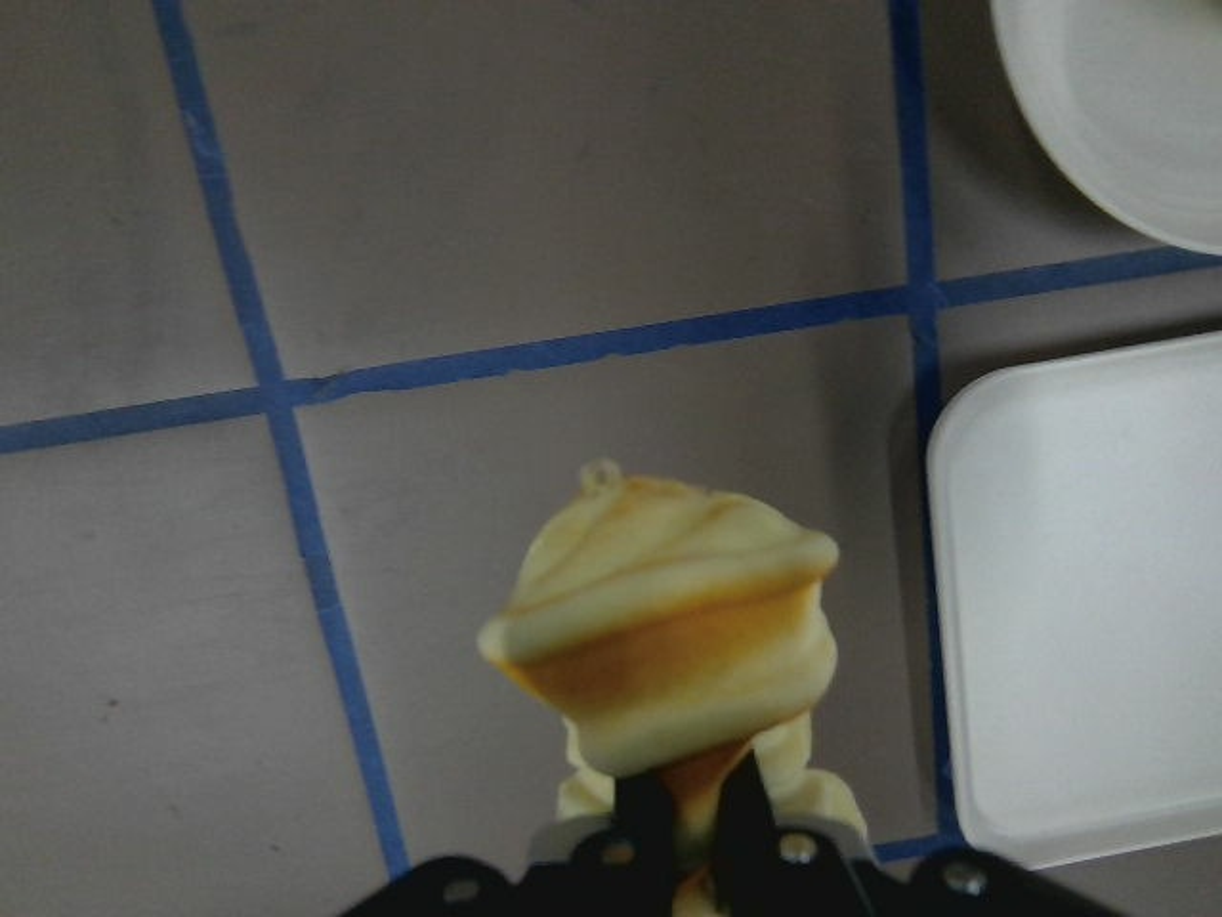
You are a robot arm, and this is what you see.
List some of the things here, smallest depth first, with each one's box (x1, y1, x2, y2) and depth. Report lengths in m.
1. white round plate: [993, 0, 1222, 254], 0.304 m
2. white square tray: [930, 334, 1222, 867], 0.347 m

